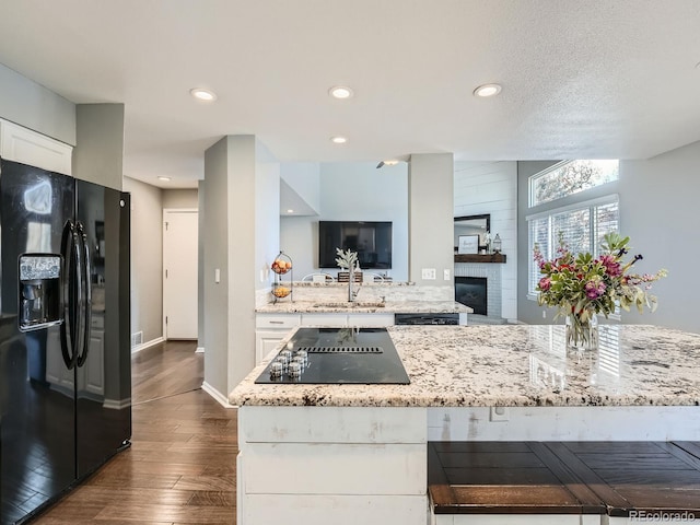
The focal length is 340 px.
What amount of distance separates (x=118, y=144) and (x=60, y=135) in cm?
34

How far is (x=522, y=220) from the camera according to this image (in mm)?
6605

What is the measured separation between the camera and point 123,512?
174 cm

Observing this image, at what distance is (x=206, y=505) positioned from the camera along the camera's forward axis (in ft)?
5.82

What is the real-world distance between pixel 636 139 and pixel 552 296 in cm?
279

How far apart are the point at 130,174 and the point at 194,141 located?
1731mm

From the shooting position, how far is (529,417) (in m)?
1.25

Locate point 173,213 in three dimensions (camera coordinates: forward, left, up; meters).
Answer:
(5.11, 2.69, 0.74)

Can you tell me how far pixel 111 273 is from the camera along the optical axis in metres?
2.12

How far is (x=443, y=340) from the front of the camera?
160 cm

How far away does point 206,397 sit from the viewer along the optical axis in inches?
125

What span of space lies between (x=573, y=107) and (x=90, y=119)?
3.47 meters

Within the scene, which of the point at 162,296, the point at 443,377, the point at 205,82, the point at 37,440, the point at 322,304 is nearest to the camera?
the point at 443,377

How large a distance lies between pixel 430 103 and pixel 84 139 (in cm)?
247

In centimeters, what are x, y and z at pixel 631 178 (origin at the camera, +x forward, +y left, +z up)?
(411, -345, 102)

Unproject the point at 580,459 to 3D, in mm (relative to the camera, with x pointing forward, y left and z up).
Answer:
(1130, -775, -665)

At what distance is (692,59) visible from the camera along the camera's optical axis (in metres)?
1.83

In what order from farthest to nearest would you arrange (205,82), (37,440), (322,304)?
1. (322,304)
2. (205,82)
3. (37,440)

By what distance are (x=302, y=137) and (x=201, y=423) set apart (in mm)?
2538

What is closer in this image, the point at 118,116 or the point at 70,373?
the point at 70,373

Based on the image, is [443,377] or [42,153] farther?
[42,153]

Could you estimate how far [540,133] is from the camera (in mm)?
2943

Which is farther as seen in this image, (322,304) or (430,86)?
(322,304)
